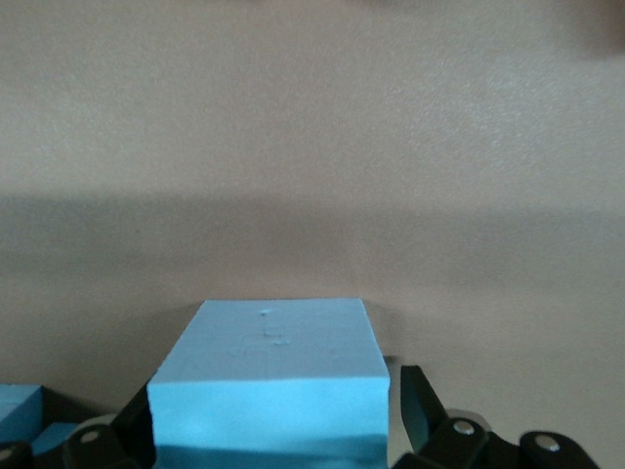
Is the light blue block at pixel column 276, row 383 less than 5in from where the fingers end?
yep
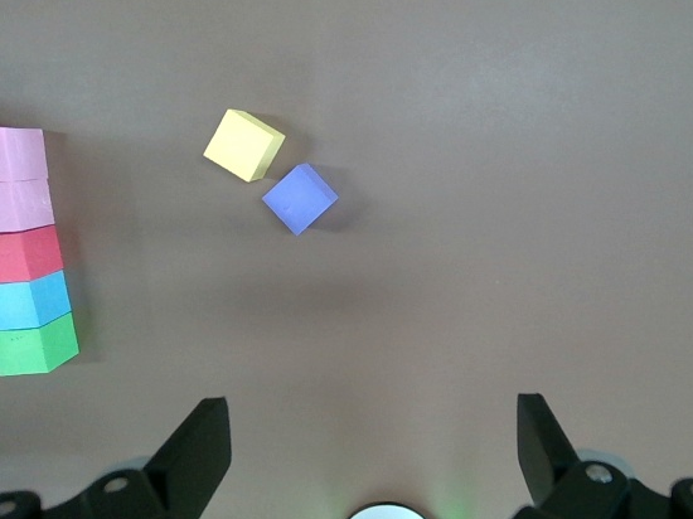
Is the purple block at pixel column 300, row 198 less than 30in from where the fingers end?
yep
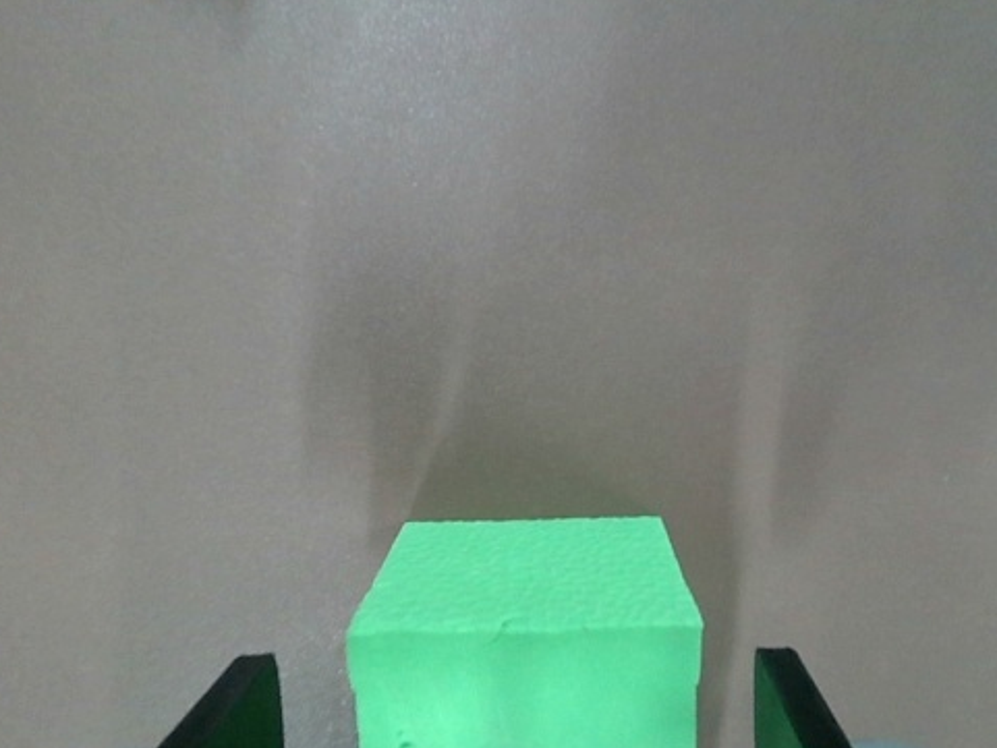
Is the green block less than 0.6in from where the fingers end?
nope
